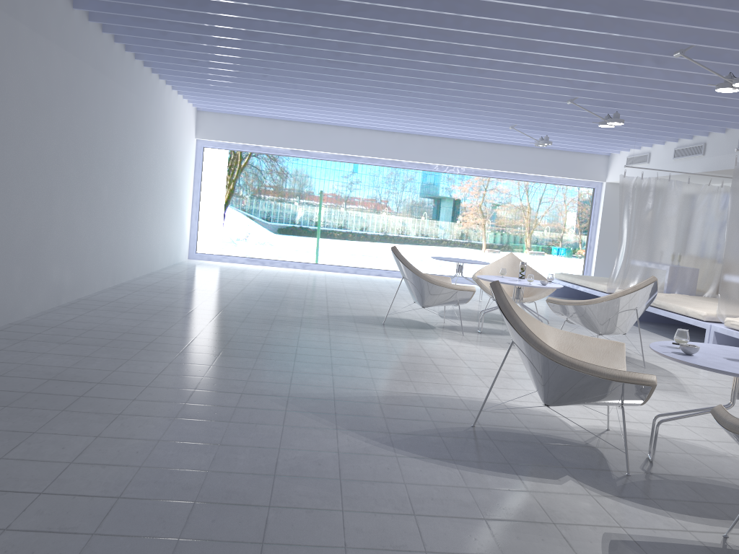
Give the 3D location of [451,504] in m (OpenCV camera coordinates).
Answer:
(0.30, 0.83, 2.33)

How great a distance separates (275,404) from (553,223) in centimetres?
1060

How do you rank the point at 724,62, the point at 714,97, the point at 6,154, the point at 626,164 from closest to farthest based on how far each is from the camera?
the point at 6,154 → the point at 724,62 → the point at 714,97 → the point at 626,164

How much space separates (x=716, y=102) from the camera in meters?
6.40

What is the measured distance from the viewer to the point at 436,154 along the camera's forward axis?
1080cm

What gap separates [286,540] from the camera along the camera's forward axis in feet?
6.45

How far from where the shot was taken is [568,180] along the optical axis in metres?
11.2

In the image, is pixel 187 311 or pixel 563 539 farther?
pixel 187 311

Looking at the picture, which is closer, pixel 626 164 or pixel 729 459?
pixel 729 459

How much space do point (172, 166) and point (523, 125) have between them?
495 cm

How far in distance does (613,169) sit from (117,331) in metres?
8.87

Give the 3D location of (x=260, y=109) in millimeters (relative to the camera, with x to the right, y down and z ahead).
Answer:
(-1663, -2569, 9799)

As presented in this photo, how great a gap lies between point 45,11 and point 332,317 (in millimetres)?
3455

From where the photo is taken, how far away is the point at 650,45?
4882 millimetres

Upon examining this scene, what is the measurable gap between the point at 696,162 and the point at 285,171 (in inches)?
282

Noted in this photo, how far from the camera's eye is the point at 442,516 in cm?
223

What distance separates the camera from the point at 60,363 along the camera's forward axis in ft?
12.1

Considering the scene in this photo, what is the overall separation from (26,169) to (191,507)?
3.51 meters

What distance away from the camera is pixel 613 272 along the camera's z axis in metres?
8.39

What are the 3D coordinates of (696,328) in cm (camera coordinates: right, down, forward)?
(417, 66, 816)

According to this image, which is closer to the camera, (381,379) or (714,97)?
(381,379)

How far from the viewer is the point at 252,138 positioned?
1054 centimetres

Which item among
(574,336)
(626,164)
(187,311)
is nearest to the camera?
(574,336)
